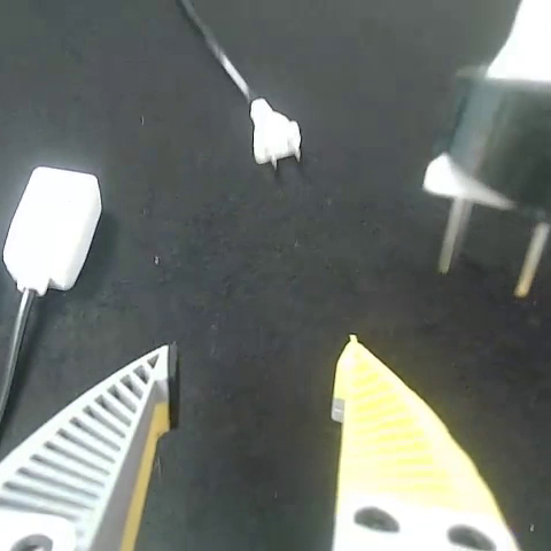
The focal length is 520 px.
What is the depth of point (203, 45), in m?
0.321
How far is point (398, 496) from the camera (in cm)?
8.1
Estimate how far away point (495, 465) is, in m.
0.200
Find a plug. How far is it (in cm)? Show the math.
Location: (277, 137)
Edges: (254, 134), (300, 131)
Apparent span = √((300 − 254)² + (134 − 131)²) = 46 px
Physical span ≈ 2.5 cm
Distance = focal length × physical span ÷ apparent span = 520 × 2.5 ÷ 46 = 28.3 cm
